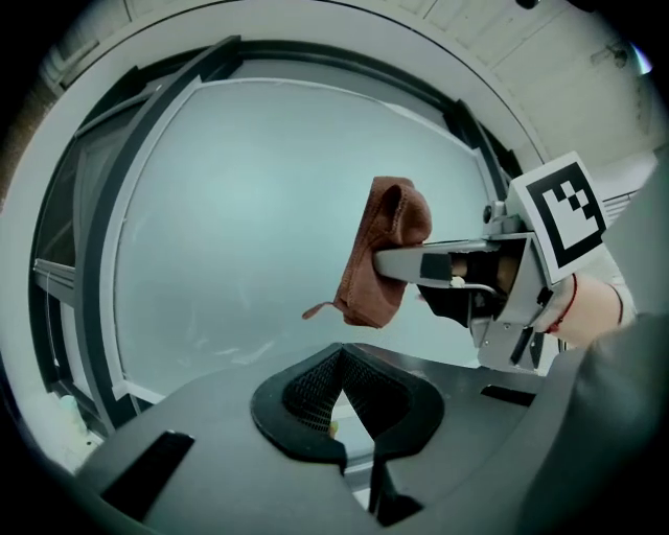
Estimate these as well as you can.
straight-line distance point (327, 207) to point (291, 224) (inches): 4.3
estimated depth of point (291, 224) (inches): 15.0
point (294, 276) to point (430, 351) straight line (inches): 19.5
point (302, 332) depth (inches): 14.1
